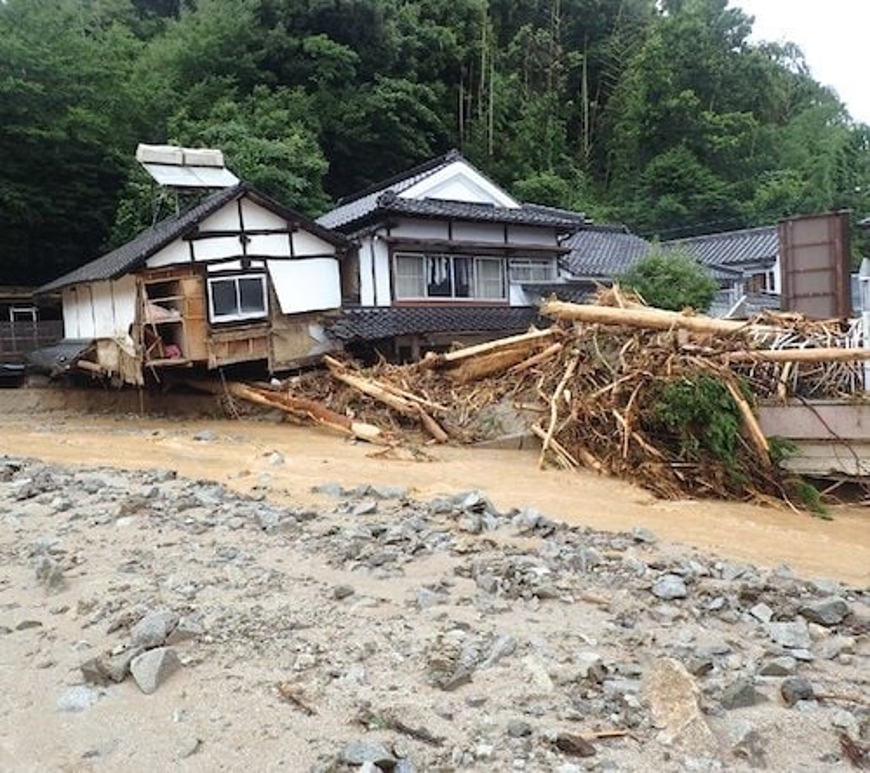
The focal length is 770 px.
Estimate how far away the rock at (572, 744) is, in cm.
329.5
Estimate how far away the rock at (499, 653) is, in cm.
423.4
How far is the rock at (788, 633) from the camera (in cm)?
466.4
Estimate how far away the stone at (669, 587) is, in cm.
539.8
